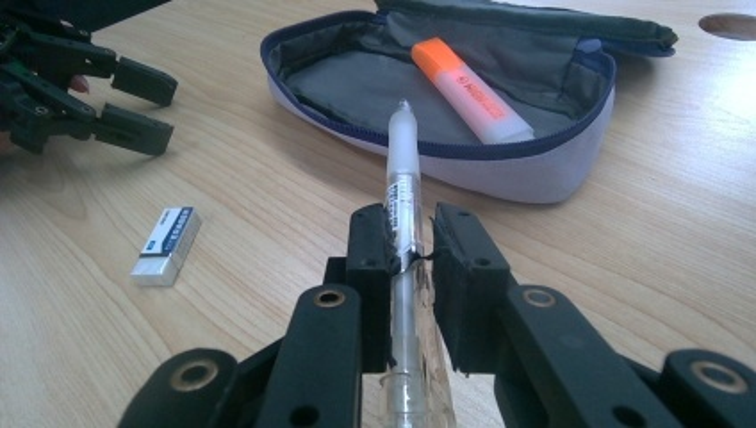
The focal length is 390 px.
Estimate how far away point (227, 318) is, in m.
0.174
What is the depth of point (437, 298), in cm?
8.9
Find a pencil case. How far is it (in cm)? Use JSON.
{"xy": [539, 50], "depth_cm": 24.8}
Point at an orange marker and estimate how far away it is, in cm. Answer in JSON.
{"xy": [494, 120], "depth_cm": 21.6}
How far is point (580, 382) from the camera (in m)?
0.051
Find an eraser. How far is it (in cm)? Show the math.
Pixel: (159, 264)
Opposite edges: (149, 284), (187, 208)
Span in pixels = sqrt((187 - 149)^2 + (284 - 208)^2) = 85 px
Real span: about 4.4 cm
Depth = focal length * real span / span in pixels = 390 * 4.4 / 85 = 20.2 cm
